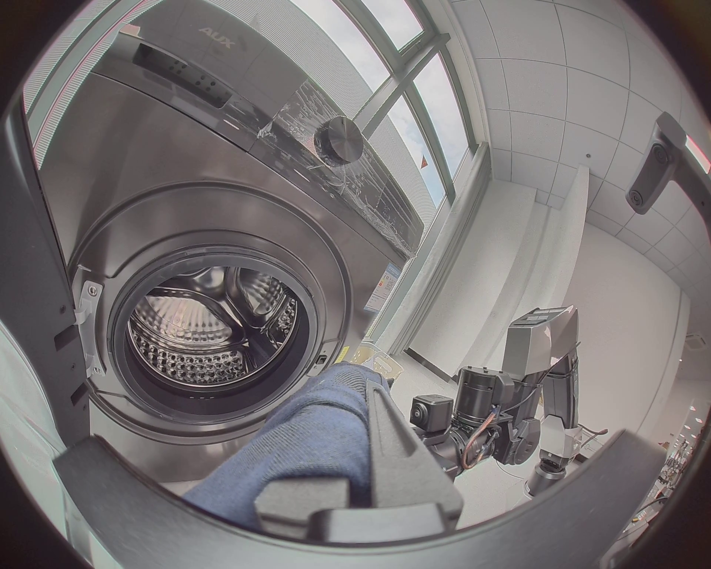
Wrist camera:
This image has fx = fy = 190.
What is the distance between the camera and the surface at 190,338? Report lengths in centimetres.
Roughly 41.6 centimetres
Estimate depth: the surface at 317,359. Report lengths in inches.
Roughly 14.8 inches
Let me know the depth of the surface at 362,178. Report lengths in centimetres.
Roughly 25.1 centimetres
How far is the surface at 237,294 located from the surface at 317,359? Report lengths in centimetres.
Roughly 30.5 centimetres
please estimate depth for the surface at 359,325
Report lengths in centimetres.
Roughly 41.3 centimetres
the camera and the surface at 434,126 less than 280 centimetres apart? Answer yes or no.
Yes
